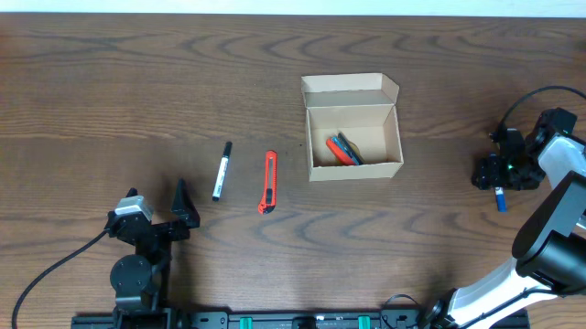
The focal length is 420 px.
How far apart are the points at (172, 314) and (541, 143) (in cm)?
65.6
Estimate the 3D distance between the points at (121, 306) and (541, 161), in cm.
66.8
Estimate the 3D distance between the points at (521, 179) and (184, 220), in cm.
62.6
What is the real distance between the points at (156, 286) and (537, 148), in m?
0.647
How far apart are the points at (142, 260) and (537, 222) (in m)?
0.522
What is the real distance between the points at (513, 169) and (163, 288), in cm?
66.5
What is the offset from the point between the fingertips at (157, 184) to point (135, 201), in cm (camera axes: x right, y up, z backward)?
-4.2, -3.2, -0.4
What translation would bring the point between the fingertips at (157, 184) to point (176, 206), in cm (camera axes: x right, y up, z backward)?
5.1, -3.3, 6.4
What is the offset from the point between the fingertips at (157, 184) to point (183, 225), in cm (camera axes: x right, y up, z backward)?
5.4, -6.9, 3.0
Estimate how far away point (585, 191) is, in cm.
48.2
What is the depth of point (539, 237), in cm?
49.1
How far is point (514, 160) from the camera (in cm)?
80.1
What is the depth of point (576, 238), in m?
0.496
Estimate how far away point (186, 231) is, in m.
0.715
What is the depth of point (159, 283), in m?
0.625
